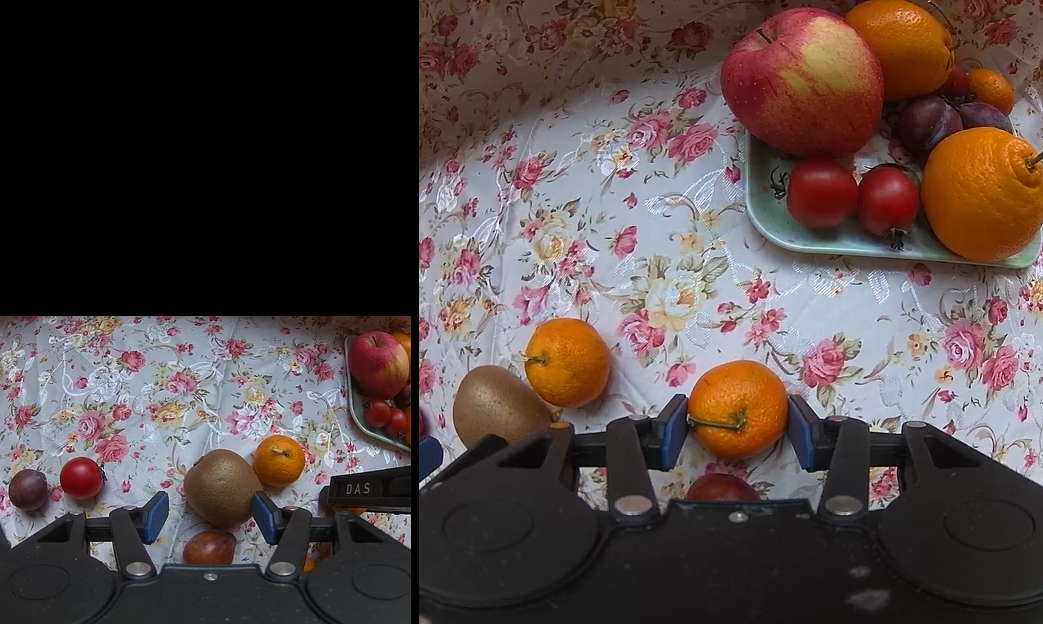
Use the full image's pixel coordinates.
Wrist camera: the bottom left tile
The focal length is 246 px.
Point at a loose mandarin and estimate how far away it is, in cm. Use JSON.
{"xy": [278, 460], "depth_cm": 17.9}
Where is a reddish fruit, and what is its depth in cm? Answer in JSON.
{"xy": [209, 547], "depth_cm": 16.1}
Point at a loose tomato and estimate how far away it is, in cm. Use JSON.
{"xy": [81, 477], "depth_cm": 16.1}
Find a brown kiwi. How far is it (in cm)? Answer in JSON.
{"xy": [220, 486], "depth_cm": 14.4}
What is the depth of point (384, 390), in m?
0.211
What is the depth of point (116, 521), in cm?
8.7
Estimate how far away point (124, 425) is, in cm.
20.2
